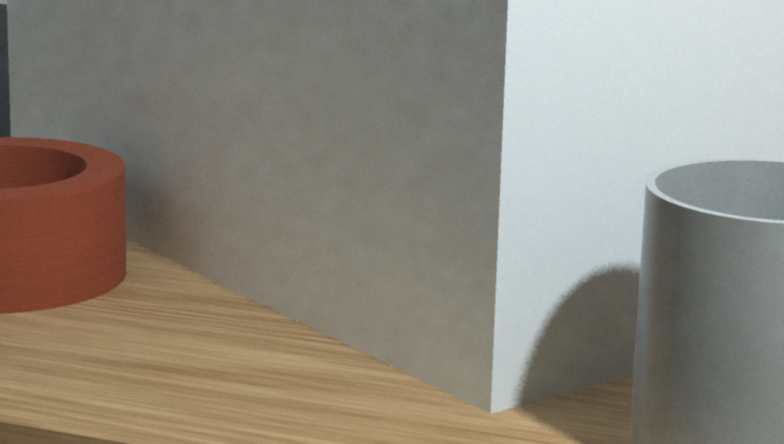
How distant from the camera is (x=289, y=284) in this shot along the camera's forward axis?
765 mm

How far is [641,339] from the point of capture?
2.033 ft

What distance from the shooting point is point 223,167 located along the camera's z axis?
794mm

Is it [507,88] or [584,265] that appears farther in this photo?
[584,265]

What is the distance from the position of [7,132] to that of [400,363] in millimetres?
3752

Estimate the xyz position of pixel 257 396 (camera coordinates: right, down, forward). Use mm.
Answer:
(-49, 63, 681)

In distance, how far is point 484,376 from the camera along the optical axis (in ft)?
2.200

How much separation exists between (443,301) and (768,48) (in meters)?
0.159

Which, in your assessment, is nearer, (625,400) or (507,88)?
(507,88)

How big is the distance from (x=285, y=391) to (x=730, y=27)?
0.697ft

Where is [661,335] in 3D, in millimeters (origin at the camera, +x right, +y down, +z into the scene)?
(86, 36, 605)

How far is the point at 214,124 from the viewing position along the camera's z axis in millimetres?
794

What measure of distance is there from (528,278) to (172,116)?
0.221 m

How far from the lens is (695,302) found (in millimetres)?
591

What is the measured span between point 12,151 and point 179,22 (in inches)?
3.94

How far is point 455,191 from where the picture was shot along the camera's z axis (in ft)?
2.195

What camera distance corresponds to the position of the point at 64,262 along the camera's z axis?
0.769 meters

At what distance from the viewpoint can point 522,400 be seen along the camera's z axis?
0.679 meters

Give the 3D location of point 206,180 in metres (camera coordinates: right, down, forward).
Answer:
(-0.079, -0.018, 0.806)

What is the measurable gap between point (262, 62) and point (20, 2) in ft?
0.706
